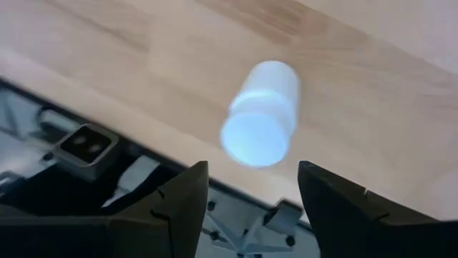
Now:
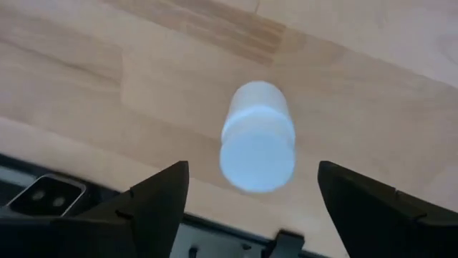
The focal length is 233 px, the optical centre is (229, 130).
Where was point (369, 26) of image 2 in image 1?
[399, 13]
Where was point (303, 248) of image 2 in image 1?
[300, 218]
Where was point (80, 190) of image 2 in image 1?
[110, 140]
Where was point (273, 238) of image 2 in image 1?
[274, 205]
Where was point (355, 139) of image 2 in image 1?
[366, 127]
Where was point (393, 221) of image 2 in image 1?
on the gripper
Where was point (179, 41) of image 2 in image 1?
[204, 14]
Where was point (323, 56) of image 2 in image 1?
[344, 41]
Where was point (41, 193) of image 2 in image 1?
[82, 139]
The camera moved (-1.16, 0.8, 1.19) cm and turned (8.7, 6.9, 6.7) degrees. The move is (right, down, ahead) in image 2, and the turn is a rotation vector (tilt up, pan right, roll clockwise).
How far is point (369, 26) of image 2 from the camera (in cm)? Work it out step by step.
In image 1: (399, 13)
Lens distortion: small
Without the rotation = (399, 13) rotated by (-8.7, -6.9, -6.7) degrees = (340, 46)
Shift in x = 340 - 369 = -29 px
Pixels from centre = 340 - 229 = 111 px
Depth = (focal length * move right - pixels from centre * move ahead) / shift = (233 * (-1.16) - 111 * 1.19) / (-29) = (-270.28 - 132.09) / (-29) = -402.37 / (-29) = 13.9 cm
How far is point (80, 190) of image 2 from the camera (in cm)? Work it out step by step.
In image 1: (110, 140)
Lens distortion: small
Without the rotation = (110, 140) rotated by (-8.7, -6.9, -6.7) degrees = (73, 195)
Shift in x = 73 - 80 = -7 px, too small to triangulate
Estimated depth ~ 20.8 cm
